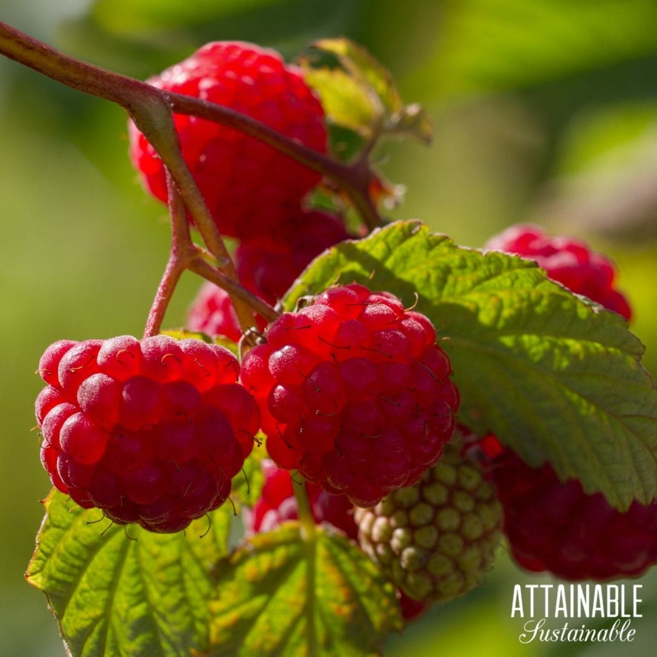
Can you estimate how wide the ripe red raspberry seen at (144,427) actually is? Best guess: 0.02 m.
